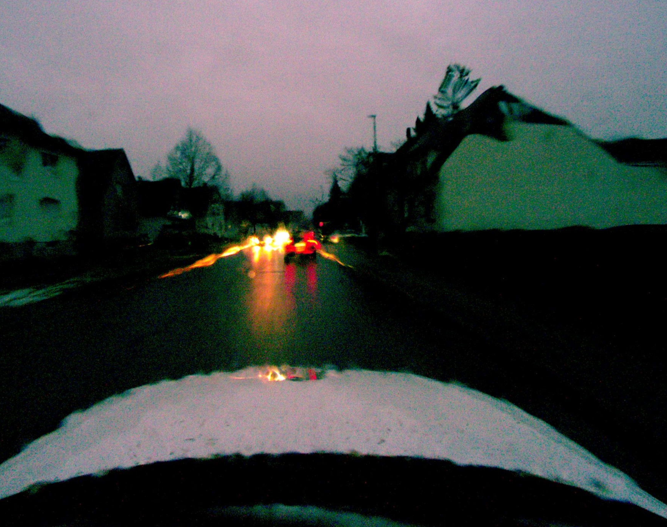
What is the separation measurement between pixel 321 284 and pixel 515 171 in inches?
668

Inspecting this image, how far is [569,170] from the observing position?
22.4 metres

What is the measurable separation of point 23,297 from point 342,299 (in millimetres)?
7700

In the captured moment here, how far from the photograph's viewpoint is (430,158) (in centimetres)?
2406

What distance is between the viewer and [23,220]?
18739 millimetres

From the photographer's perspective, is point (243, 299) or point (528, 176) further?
point (528, 176)

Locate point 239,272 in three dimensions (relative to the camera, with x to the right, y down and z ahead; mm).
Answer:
(-3763, 372, 14171)

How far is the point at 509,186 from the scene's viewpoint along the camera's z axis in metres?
22.5

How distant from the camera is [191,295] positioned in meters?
9.11

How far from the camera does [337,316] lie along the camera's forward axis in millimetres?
6809

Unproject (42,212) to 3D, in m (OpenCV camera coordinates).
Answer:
(-17.68, -2.96, 20.20)

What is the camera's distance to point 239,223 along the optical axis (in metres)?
63.2

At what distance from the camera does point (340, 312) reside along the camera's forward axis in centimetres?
717

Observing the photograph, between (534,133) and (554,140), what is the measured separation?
1.19 metres

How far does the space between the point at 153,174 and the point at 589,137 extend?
30471 mm

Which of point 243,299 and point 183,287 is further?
point 183,287

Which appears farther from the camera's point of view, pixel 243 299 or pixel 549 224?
pixel 549 224

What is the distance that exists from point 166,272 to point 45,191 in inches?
524

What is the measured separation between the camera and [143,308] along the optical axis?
25.0 ft

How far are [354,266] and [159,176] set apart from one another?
2227 cm

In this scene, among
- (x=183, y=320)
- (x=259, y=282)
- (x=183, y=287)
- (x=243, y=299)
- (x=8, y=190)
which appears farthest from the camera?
(x=8, y=190)

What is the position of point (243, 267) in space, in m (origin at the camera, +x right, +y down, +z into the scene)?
(-4.08, 0.20, 16.06)

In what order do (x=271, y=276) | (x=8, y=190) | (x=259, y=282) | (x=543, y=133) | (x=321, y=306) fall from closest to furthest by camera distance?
(x=321, y=306) → (x=259, y=282) → (x=271, y=276) → (x=8, y=190) → (x=543, y=133)
